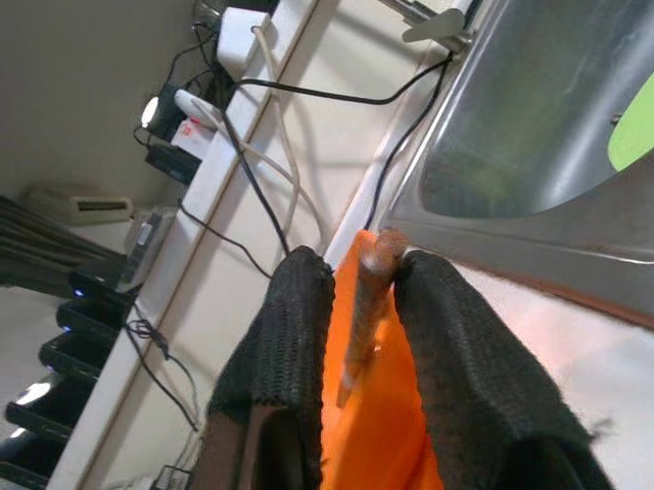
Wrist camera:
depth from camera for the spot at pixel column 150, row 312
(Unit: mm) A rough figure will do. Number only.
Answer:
559
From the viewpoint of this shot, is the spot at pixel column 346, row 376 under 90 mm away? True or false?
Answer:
False
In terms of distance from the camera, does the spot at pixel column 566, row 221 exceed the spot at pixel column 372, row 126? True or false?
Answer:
False
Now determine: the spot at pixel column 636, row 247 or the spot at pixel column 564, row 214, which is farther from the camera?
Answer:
spot at pixel column 564, row 214
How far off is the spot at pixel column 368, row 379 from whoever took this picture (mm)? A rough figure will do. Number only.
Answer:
156
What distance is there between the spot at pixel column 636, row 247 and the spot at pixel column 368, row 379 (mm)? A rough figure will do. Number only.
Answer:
108
